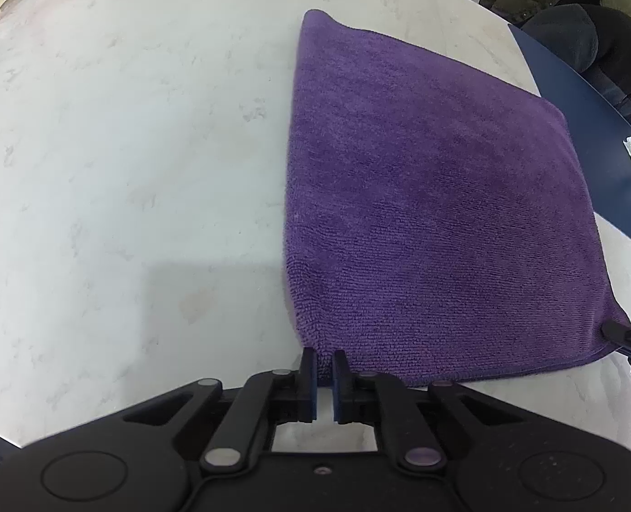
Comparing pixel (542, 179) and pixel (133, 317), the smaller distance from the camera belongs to pixel (133, 317).
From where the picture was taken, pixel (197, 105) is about two hundred eight millimetres away.
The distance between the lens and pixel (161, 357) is one hundred fifty-two millimetres.
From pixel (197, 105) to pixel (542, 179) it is two hundred ninety-seven millimetres.
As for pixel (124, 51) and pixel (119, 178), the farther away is pixel (124, 51).
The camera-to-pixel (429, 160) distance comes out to two hundred thirty-two millimetres.
